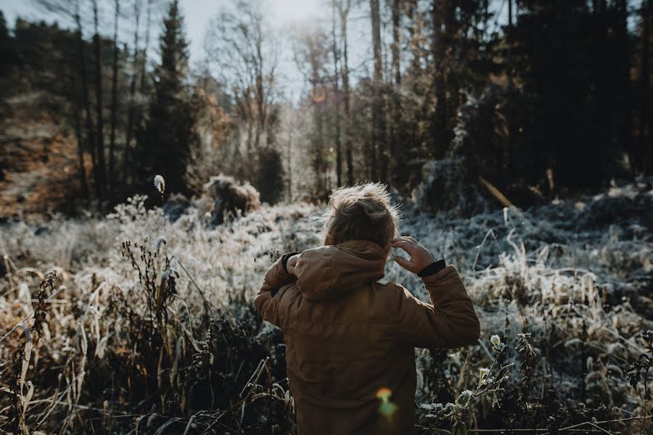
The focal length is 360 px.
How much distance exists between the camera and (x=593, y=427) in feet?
6.10

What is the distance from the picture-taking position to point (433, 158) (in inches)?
336

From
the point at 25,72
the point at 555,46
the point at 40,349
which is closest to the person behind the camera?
the point at 40,349

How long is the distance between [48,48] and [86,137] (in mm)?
4018

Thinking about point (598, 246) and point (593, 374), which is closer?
point (593, 374)

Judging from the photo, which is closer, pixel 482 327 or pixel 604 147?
pixel 482 327

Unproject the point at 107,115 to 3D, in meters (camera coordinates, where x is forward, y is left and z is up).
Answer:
(16.36, 9.88, 4.59)

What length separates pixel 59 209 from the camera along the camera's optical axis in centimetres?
1275

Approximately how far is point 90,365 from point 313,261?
188cm

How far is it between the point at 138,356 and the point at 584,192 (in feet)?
25.3

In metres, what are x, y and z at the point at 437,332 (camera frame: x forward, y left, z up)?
(1.22, -0.38, -0.39)

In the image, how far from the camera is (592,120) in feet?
24.4

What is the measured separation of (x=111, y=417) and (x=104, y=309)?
1.07m

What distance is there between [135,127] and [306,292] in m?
18.0

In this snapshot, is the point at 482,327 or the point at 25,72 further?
the point at 25,72

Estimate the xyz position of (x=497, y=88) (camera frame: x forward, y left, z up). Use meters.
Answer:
(6.73, -3.16, 2.39)

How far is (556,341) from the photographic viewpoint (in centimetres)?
271

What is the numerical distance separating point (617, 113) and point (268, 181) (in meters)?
9.72

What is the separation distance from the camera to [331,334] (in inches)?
49.5

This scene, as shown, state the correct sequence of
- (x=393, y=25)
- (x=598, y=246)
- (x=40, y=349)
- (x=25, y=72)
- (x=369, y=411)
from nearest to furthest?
(x=369, y=411), (x=40, y=349), (x=598, y=246), (x=393, y=25), (x=25, y=72)

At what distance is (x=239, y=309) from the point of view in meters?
2.70

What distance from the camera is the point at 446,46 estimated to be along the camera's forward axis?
8.41 metres

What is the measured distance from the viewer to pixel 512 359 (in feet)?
7.75
